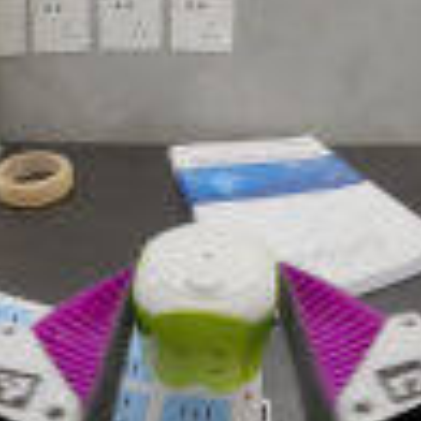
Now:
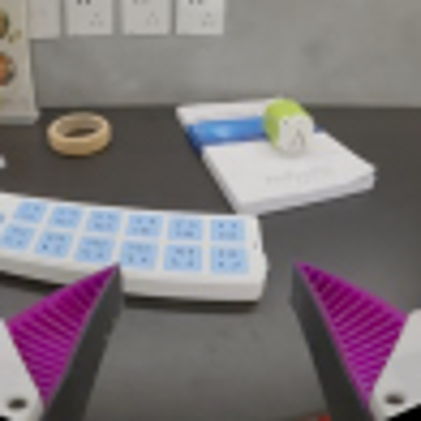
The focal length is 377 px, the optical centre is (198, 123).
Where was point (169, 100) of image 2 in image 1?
[162, 138]
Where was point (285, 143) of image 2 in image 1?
[314, 201]
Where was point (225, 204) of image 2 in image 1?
hidden
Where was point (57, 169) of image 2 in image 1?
out of view
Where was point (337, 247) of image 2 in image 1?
hidden
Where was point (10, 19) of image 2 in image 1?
out of view
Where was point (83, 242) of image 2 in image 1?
out of view
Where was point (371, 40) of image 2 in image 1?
out of view
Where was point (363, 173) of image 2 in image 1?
out of view
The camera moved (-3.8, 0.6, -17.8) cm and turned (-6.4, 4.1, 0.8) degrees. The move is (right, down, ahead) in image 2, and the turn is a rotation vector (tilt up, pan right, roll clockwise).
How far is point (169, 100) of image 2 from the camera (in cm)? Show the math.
Same point in image 1: (162, 138)
Lens distortion: small
With the camera's turn undone = (162, 138) rotated by (6.4, -4.1, -0.8) degrees = (134, 96)
Parallax in x = 134 - 169 = -35 px
Pixels from centre = 134 - 198 = -64 px
Depth = (focal length · move right - pixels from centre · move ahead) / parallax = (377 · (-3.8) - (-64) · (-17.8)) / (-35) = (-1432.6 - 1139.2) / (-35) = -2571.8 / (-35) = 73.5 cm
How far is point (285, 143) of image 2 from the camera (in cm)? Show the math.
Same point in image 1: (314, 201)
Lens distortion: too large to triangulate
Estimated depth ≈ 53.0 cm
